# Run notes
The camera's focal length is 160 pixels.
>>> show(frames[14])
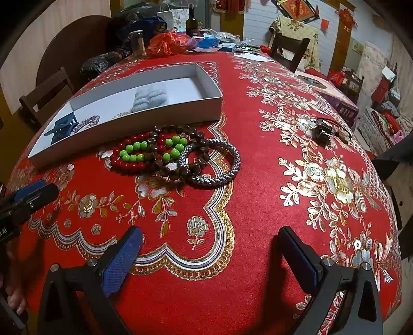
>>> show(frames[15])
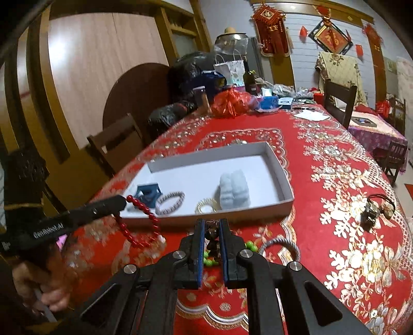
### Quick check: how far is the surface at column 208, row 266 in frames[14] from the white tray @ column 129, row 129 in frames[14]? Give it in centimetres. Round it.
17 cm

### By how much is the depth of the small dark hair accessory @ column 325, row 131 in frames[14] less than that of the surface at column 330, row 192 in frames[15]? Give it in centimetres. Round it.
7 cm

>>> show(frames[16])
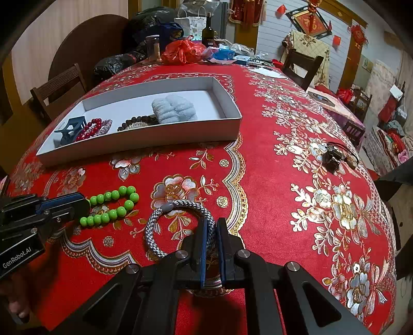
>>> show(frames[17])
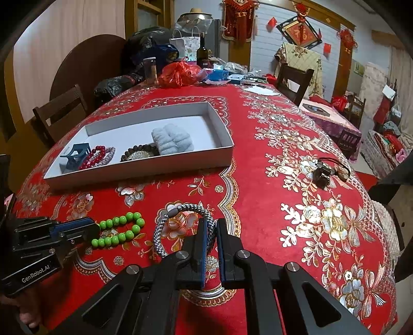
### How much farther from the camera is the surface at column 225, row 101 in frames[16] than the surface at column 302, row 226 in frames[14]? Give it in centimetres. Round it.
13 cm

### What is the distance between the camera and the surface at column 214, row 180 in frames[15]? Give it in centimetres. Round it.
35 cm

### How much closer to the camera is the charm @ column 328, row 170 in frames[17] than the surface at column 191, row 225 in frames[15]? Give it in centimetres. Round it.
7 cm

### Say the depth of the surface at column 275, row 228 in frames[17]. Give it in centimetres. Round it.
16 cm

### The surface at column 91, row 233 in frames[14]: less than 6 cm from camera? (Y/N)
N

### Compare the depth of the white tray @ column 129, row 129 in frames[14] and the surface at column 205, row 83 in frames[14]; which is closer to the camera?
the white tray @ column 129, row 129 in frames[14]

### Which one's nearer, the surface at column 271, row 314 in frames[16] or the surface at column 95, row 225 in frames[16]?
the surface at column 271, row 314 in frames[16]

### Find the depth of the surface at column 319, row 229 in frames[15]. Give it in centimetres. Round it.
19 cm

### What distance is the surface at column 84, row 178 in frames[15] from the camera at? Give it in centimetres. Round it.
71 cm

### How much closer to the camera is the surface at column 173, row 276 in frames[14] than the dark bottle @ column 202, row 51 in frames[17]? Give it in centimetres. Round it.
64 cm

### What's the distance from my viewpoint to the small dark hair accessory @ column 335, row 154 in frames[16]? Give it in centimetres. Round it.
17 cm

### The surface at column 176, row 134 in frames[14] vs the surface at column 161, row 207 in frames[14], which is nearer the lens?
the surface at column 161, row 207 in frames[14]

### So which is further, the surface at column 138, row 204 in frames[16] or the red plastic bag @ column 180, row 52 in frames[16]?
the red plastic bag @ column 180, row 52 in frames[16]

